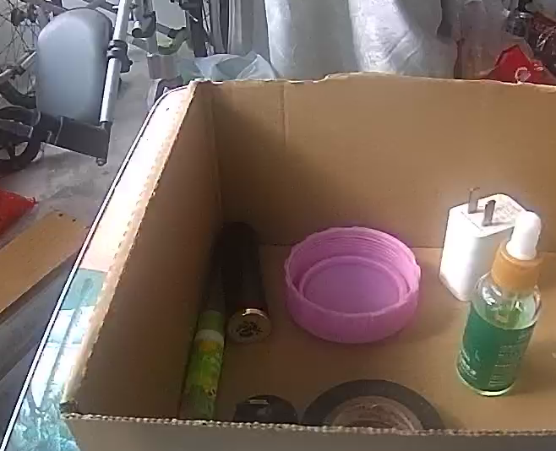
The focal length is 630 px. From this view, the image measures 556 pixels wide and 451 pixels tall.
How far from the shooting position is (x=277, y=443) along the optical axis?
16.7 cm

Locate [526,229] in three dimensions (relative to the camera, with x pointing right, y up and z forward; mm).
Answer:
(105, 1, 254)

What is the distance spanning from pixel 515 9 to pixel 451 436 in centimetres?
200.9

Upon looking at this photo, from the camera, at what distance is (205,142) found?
1.148 ft

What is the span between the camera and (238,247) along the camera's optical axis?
14.75 inches

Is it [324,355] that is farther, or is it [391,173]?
[391,173]

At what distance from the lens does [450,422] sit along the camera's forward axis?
0.946ft

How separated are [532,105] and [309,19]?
1077 mm

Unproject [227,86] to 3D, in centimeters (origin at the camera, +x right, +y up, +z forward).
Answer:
(-2.8, 7.8, 34.5)

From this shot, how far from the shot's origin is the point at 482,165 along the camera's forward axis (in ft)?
1.179

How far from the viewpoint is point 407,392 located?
11.33 inches

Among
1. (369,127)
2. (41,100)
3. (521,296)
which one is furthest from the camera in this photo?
(41,100)

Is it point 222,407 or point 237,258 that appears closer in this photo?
point 222,407

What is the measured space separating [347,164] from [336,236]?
4.3 centimetres

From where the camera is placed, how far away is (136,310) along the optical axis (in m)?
0.232

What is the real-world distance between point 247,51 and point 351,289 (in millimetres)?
1275

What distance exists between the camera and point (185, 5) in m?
1.392

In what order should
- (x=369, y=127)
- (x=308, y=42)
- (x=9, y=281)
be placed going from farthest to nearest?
1. (x=308, y=42)
2. (x=9, y=281)
3. (x=369, y=127)

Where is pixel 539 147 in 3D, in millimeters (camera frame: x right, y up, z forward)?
(151, 49, 347)

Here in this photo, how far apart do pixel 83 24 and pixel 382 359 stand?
36.62 inches

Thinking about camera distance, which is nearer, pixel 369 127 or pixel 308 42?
pixel 369 127

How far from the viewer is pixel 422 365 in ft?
1.043

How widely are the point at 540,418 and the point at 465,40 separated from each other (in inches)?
55.84
